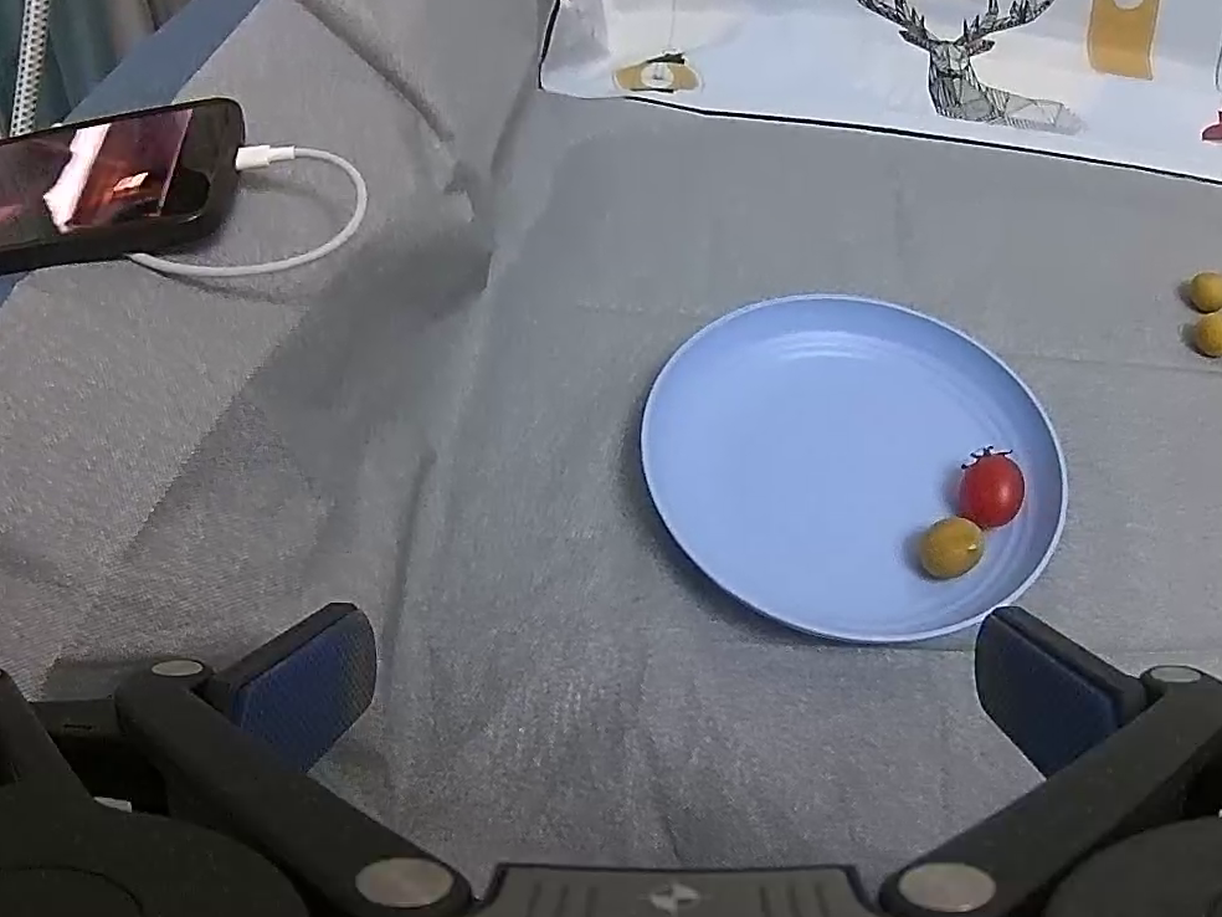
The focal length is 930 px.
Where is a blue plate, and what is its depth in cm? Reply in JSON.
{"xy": [771, 431], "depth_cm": 43.4}
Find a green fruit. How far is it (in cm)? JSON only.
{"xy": [951, 549], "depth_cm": 37.9}
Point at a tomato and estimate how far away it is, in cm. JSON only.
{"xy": [991, 490], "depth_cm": 39.6}
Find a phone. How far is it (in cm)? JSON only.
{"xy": [63, 195], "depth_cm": 28.0}
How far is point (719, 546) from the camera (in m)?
0.390
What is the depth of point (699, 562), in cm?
36.4
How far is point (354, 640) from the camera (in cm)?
12.9
